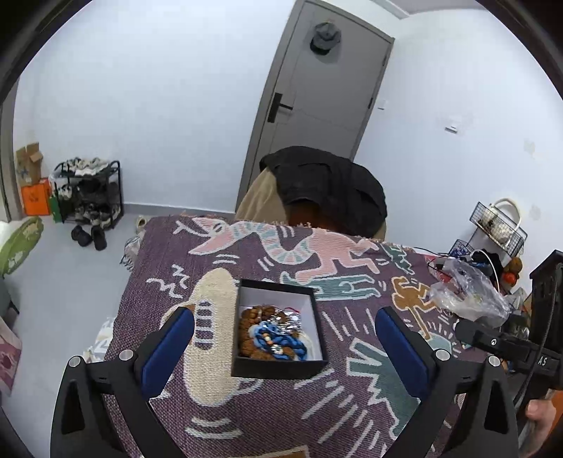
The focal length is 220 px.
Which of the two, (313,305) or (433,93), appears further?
(433,93)

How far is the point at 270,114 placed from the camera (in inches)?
54.30

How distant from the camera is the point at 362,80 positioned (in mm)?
1300

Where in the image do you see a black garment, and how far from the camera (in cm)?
(327, 187), 69.7 cm

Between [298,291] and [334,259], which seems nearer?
[298,291]

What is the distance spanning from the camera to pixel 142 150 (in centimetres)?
127.8

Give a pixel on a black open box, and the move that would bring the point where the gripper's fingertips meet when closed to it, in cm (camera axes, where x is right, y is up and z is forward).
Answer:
[279, 368], offset (-0.4, -10.1, 8.1)

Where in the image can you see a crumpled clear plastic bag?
(468,292)

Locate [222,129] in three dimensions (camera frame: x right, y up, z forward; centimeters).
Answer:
(-44.5, 83.7, 137.5)

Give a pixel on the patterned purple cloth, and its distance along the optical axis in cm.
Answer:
(246, 416), 18.6 cm

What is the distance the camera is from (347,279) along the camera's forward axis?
1.440ft

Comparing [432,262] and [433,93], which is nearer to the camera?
[432,262]

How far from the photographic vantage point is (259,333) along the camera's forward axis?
0.24m

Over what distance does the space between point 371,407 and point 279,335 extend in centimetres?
17.3

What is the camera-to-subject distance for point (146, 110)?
43.30 inches

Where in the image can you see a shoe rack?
(92,190)

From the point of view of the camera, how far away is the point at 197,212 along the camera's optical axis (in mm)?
1732

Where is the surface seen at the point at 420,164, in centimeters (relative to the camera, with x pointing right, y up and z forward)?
(83.6, 48.9, 106.5)

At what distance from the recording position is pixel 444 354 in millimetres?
61

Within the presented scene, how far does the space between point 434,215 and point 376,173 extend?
0.63 meters

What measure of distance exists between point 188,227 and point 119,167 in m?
1.48

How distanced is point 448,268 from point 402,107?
1.30 metres
